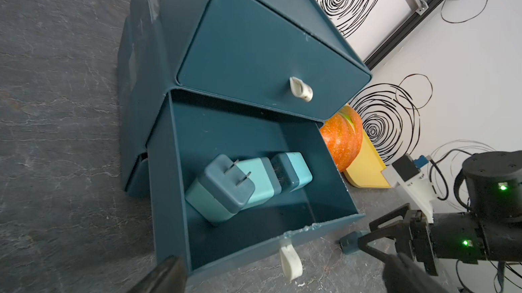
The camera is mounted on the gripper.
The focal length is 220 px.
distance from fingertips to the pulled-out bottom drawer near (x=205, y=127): 7.2in
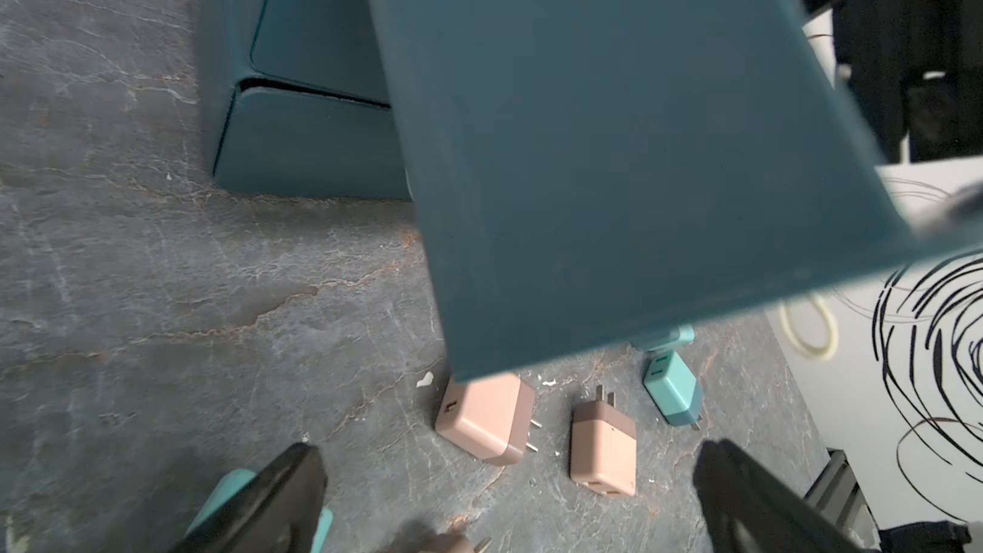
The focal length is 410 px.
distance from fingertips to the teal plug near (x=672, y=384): 11.5in
